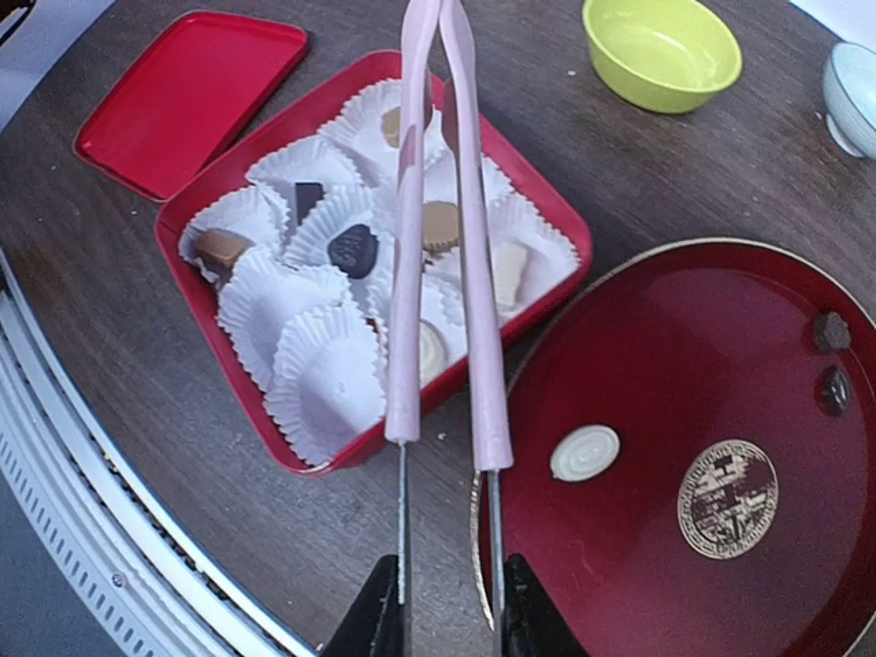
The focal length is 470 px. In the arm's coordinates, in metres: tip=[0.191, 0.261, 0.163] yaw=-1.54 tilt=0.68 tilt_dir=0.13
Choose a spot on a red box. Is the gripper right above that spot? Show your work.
Red box: at (320, 106)
Spot straight below the gripper: (475, 505)
Gap right in the image: about -0.084 m
Gap up in the image: about 0.227 m
Image right, in the arm's axes = (cos(yaw), sin(yaw)) = (cos(-1.54), sin(-1.54)) = (0.031, -1.000)
Image up, in the arm's axes = (-sin(yaw), cos(yaw)) = (1.000, 0.031)
Move = gap right * image right + gap up * image up = -0.084 * (0.031, -1.000) + 0.227 * (1.000, 0.031) = (0.224, 0.091) m
New position = tip + move = (0.191, 0.261) + (0.224, 0.091) = (0.415, 0.352) m
Distance to move = sqrt(0.224^2 + 0.091^2) = 0.242 m
Lined up (within 0.02 m)? 0.242 >= 0.02, so no
